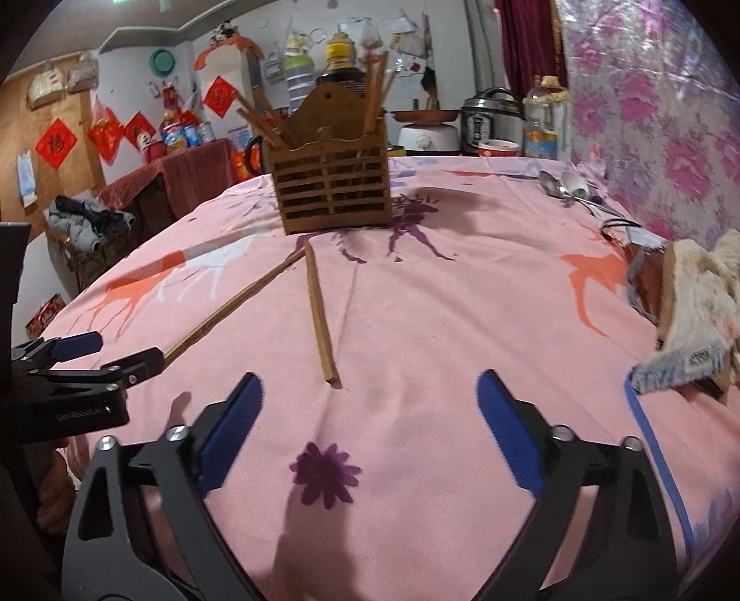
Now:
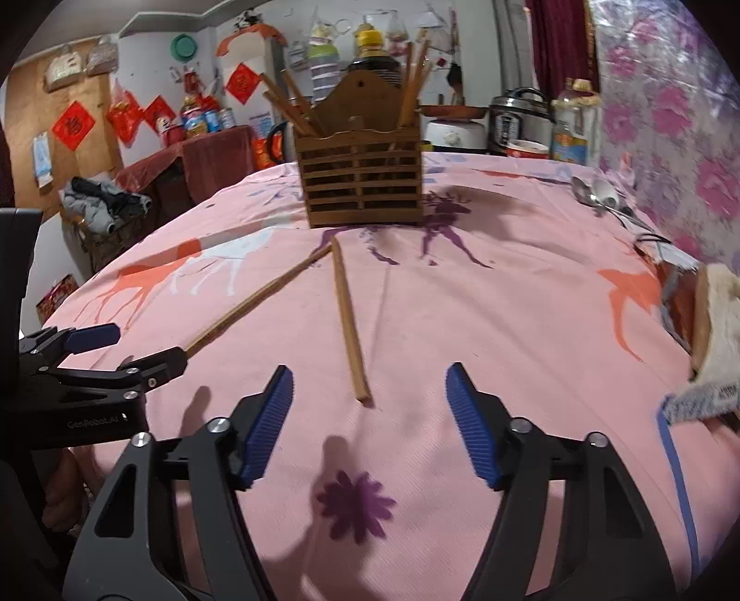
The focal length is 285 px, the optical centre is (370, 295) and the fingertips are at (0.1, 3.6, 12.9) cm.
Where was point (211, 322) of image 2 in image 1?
[195, 324]
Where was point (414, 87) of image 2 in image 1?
[376, 96]
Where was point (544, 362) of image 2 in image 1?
[503, 341]
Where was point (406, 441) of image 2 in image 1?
[370, 415]
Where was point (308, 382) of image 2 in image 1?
[282, 369]
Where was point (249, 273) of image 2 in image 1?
[230, 279]
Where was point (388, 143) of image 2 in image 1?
[355, 150]
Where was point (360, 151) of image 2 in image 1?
[328, 159]
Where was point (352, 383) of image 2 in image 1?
[321, 367]
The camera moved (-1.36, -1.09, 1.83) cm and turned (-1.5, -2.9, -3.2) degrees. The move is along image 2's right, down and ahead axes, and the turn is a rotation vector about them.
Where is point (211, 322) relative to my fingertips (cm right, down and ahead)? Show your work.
Same point in image 1: (195, 324)
Lens distortion: significant, but it mostly cancels in the depth
Without the rotation = (195, 324) rotated by (1.5, 2.9, 3.2) degrees = (213, 307)
Disparity in y = 307 - 322 = -15 px
Pixels from centre = 307 - 295 = 12 px
Depth = (focal length × move down - pixels from centre × move ahead) / disparity = (285 × (-1.09) - 12 × 1.83) / (-15) = (-310.65 - 21.96) / (-15) = -332.61 / (-15) = 22.2 cm
Right of the camera ≈ -14.0 cm
Down from the camera ≈ 2.4 cm
From the fingertips = (right, down, depth) - fingertips = (-14.0, 2.4, 22.2) - (0.1, 3.6, 12.9) = (-14.1, -1.2, 9.3) cm
Would closing now pinch that exact spot? no
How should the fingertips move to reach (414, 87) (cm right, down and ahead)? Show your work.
Same point in image 1: (376, 96)
Lens distortion: too large to triangulate
Depth by eye ≈ 22.3 cm
Right of the camera ≈ 4.3 cm
Down from the camera ≈ -20.5 cm
From the fingertips = (right, down, depth) - fingertips = (4.3, -20.5, 22.3) - (0.1, 3.6, 12.9) = (4.2, -24.1, 9.4) cm
Would closing now pinch that exact spot? no
